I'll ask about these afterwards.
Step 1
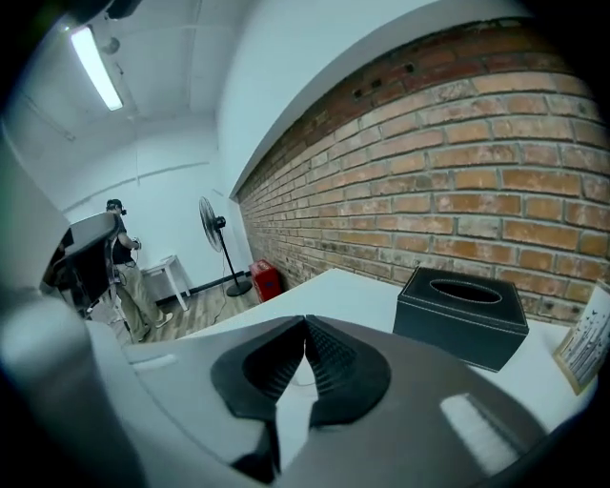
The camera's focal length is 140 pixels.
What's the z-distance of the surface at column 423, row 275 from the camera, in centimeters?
23.0 cm
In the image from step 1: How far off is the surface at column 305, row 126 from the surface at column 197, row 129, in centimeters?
289.0 cm
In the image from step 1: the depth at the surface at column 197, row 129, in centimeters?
194.5 cm
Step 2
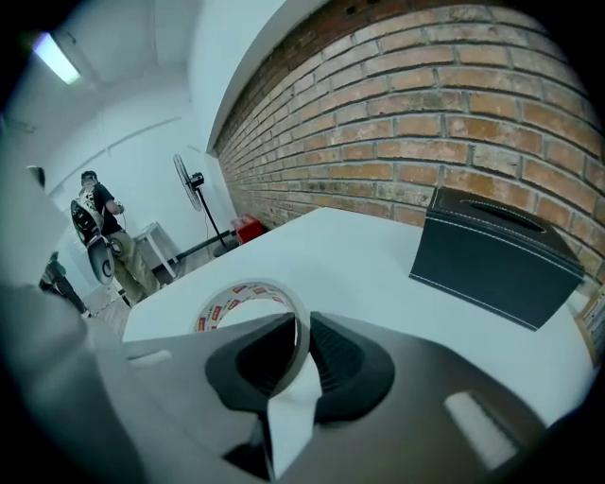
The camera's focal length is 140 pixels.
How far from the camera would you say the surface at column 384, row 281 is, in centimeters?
17.9 cm
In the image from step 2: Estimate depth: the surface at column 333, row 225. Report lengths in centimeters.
35.7 cm
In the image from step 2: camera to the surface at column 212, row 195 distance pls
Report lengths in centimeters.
226.9 cm
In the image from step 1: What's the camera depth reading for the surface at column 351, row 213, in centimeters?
57.6 cm
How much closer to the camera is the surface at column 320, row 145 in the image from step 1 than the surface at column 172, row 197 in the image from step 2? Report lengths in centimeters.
125.6 cm
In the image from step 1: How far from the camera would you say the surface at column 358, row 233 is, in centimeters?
57.2 cm
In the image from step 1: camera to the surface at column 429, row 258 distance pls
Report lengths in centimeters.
36.1 cm
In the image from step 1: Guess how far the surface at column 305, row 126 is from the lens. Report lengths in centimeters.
62.6 cm
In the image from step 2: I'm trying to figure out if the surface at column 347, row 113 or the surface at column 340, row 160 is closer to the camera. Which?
the surface at column 347, row 113
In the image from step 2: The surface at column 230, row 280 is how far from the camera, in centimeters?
24.0 cm
